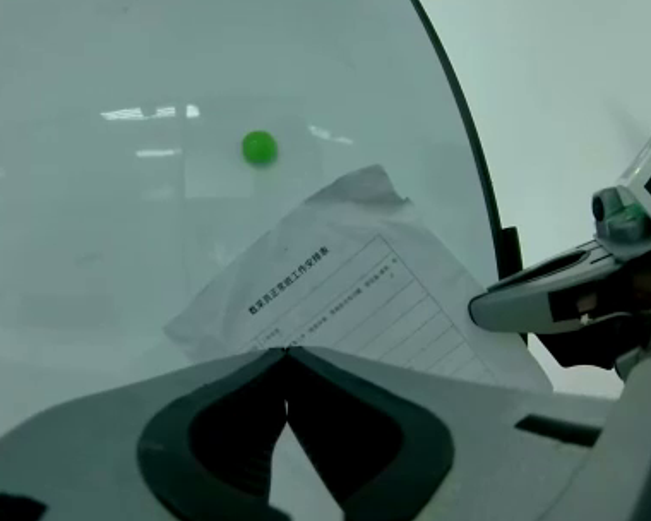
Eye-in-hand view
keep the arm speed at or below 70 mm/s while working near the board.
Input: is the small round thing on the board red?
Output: no, it's green
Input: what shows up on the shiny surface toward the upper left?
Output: there are bright white light reflections on it.
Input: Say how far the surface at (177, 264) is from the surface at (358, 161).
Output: It's about 19.3 cm.
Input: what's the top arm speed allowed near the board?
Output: the arm can go up to 70 mm/s there.
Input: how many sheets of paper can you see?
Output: there's one sheet of paper.
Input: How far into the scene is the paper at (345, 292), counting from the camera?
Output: The depth is 21.9 cm.
